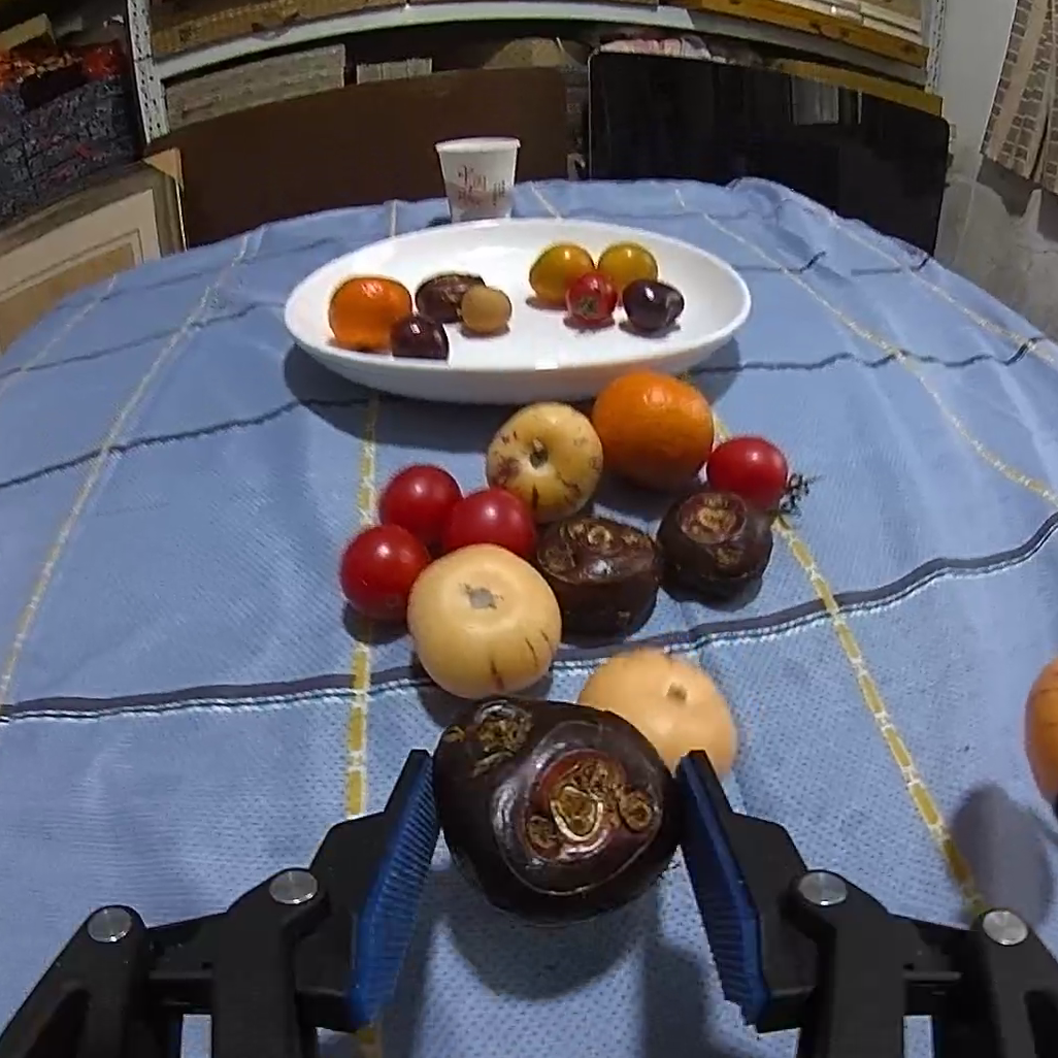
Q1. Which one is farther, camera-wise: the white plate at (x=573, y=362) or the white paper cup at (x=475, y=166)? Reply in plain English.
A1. Comparing the white paper cup at (x=475, y=166) and the white plate at (x=573, y=362), the more distant object is the white paper cup.

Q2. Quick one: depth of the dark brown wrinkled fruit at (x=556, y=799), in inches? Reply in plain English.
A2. The z-distance from the camera to the dark brown wrinkled fruit at (x=556, y=799) is 4.1 inches.

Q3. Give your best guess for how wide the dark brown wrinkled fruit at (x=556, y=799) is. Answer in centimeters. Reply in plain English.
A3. The dark brown wrinkled fruit at (x=556, y=799) has a width of 4.2 centimeters.

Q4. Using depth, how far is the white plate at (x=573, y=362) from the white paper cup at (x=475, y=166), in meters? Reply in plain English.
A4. The white plate at (x=573, y=362) and the white paper cup at (x=475, y=166) sit about 0.352 meters from each other.

